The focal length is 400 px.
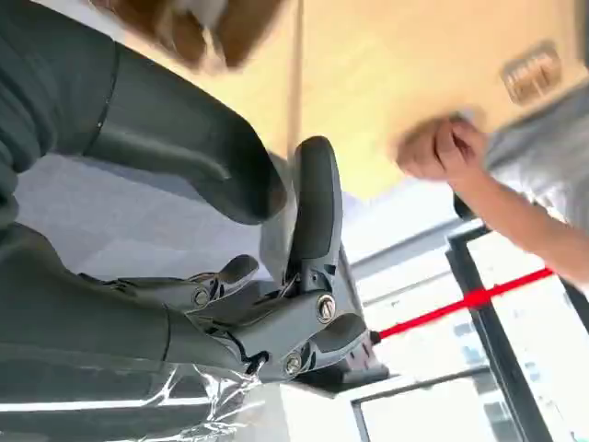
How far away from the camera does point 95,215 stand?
188.9 centimetres

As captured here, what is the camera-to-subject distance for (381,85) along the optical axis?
0.43 m

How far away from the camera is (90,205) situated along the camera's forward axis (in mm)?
1818

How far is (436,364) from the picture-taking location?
343.2cm

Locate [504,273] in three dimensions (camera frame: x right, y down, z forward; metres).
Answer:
(1.782, 0.449, 3.349)

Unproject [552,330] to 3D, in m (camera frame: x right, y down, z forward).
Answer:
(1.909, 0.807, 2.908)

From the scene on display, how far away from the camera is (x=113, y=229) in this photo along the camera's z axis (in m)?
2.06

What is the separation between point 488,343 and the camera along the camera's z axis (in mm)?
3035

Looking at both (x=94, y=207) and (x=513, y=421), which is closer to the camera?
(x=94, y=207)

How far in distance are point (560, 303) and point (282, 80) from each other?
129.29 inches

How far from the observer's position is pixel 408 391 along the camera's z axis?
3.53 m

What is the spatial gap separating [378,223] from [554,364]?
1.64m

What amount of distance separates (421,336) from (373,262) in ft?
2.62

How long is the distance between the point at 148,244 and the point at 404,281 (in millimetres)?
2409

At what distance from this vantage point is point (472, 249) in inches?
137.70

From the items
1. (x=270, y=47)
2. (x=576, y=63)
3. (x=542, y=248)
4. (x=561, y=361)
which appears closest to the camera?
(x=270, y=47)

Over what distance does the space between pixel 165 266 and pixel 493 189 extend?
93.01 inches

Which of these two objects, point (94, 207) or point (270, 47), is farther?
point (94, 207)

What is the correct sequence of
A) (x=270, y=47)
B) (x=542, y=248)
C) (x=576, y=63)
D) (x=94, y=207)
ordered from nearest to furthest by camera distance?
1. (x=270, y=47)
2. (x=576, y=63)
3. (x=542, y=248)
4. (x=94, y=207)

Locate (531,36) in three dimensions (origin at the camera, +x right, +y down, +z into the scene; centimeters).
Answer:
(25.2, -19.6, 41.9)

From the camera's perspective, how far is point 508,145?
0.89 m

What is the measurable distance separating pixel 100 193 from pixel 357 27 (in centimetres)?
166.9

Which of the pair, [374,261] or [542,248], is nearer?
[542,248]
